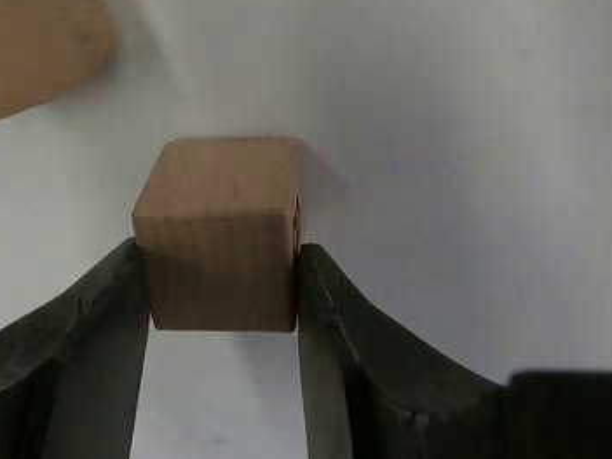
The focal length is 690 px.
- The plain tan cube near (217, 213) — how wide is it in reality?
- 3.1 cm
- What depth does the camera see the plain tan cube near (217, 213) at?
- Roughly 12.6 cm from the viewpoint.
